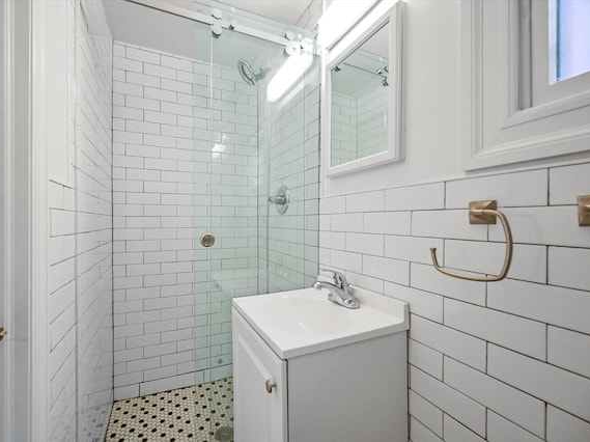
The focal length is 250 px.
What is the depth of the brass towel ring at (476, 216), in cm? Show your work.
Edges: (429, 249), (513, 249)
True size ≈ 22.0 cm
Size in pixels = 513 - 429 = 84 px
Distance = focal length * true size / size in pixels = 250 * 22.0 / 84 = 65.5 cm
